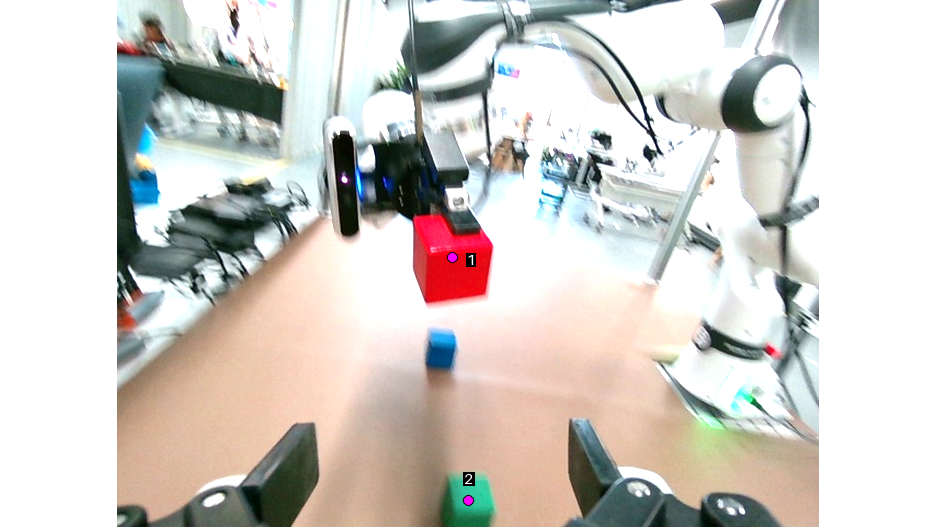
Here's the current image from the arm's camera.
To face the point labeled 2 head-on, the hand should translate 0.6 cm right and 22.7 cm down.
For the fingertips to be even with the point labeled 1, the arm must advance 13.1 cm.
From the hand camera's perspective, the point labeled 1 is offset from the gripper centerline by 5.8 cm up.
